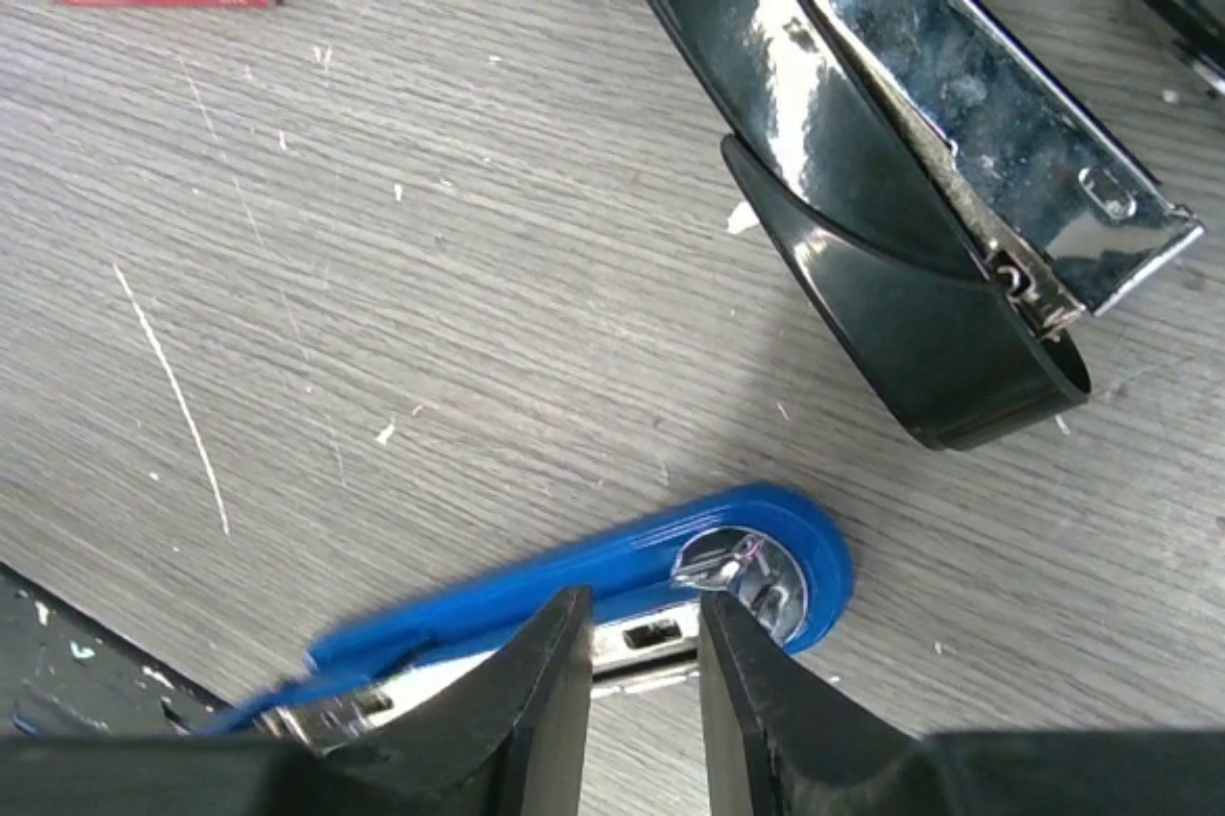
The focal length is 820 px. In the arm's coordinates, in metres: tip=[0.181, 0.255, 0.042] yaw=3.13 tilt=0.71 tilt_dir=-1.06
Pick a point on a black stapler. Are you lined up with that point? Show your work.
Black stapler: pixel (952, 209)
Spot straight below the gripper: (689, 569)
Error right in the image ≈ 0.047 m
Error up in the image ≈ 0.068 m
Image right, in the arm's axes = (cos(yaw), sin(yaw)) = (cos(3.13), sin(3.13)) = (-1.000, 0.012)
Image up, in the arm's axes = (-sin(yaw), cos(yaw)) = (-0.012, -1.000)
Move = error right × image right + error up × image up = 0.047 × (-1.000, 0.012) + 0.068 × (-0.012, -1.000) = (-0.048, -0.067) m
Target = tip + move = (0.181, 0.255) + (-0.048, -0.067) = (0.133, 0.188) m
Length of the move = √((-0.048)² + (-0.067)²) = 0.082 m
Lined up (within 0.02 m)? 0.082 ≥ 0.02, so no
